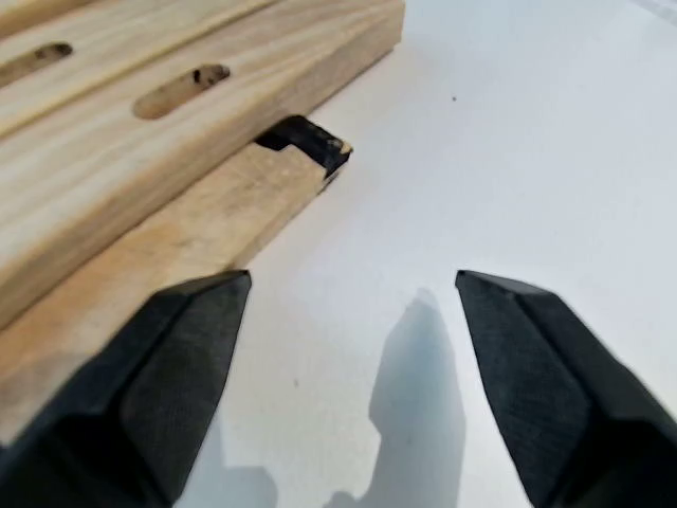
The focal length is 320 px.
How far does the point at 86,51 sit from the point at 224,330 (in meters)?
0.139

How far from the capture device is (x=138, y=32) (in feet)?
0.460

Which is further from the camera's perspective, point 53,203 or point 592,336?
point 53,203

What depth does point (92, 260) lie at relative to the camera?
0.331ft

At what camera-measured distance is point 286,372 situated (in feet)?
0.338

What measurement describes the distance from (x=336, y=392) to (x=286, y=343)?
23 millimetres

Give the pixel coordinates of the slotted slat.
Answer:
(159, 116)

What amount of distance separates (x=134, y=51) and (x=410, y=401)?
0.572ft

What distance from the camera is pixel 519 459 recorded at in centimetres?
6.7

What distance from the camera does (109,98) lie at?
0.388 ft

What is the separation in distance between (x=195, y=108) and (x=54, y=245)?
0.220 ft

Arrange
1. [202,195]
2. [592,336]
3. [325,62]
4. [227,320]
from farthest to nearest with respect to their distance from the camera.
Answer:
[325,62]
[202,195]
[227,320]
[592,336]

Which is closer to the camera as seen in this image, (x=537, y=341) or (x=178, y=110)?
(x=537, y=341)

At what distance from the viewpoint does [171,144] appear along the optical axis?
11.1 centimetres

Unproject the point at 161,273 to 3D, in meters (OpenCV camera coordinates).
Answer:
(-0.057, 0.001, 0.102)

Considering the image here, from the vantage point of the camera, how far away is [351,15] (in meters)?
0.168

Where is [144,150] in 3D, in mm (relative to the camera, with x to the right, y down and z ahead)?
(-66, -40, 108)

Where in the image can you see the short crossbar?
(191, 254)

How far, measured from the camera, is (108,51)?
0.432ft
